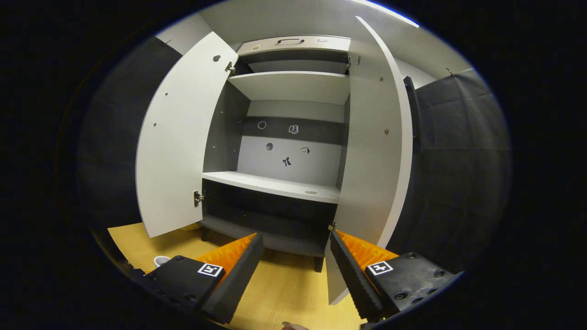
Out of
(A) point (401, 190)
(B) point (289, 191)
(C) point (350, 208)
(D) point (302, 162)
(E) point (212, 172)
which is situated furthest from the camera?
(D) point (302, 162)

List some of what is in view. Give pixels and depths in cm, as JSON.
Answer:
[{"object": "grey cabinet", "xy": [293, 87], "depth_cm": 51.7}]

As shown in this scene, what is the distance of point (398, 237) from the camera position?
724 millimetres

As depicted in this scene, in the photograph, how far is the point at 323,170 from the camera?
0.645 meters

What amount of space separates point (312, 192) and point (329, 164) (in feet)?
0.796

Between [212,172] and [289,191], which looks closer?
[289,191]

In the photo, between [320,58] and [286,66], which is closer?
[320,58]

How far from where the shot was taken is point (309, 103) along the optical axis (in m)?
0.639

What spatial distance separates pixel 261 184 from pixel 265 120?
0.387m

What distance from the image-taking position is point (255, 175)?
2.147 feet

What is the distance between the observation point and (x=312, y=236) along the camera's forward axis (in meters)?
0.547

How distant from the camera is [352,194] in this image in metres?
0.283

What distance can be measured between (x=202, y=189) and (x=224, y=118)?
1.097ft

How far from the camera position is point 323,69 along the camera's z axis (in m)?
0.543

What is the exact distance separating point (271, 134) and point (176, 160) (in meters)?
0.450

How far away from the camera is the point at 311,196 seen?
0.408 meters

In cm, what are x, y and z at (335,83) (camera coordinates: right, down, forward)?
(15.0, -35.5, 43.5)

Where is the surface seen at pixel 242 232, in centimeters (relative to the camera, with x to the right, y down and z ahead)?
(-20.5, 28.3, 50.0)
